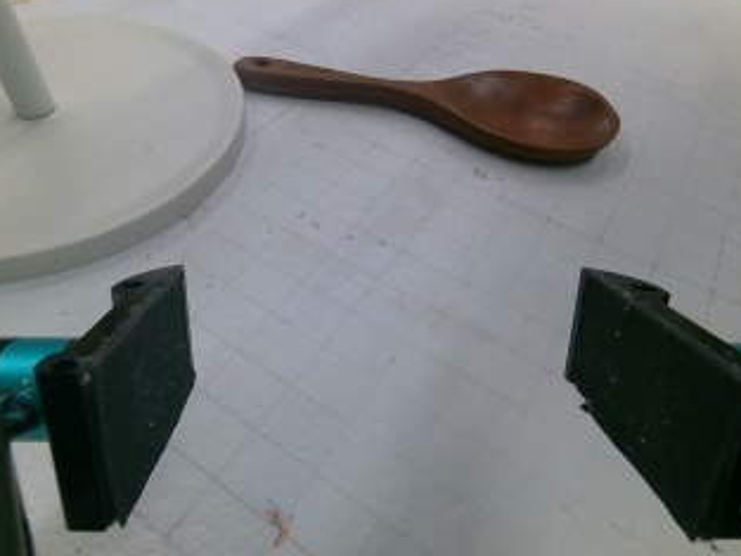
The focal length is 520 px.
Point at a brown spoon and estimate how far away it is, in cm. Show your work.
Position in the image: (455, 100)
Opposite edges: (233, 67), (618, 131)
Size in the image = sqrt((618 - 233)^2 + (131 - 67)^2) = 390 px
True size: about 21.1 cm
Distance = focal length * true size / size in the image = 520 * 21.1 / 390 = 28.1 cm
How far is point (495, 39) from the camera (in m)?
0.359
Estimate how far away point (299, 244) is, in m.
0.221
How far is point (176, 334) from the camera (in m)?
0.095
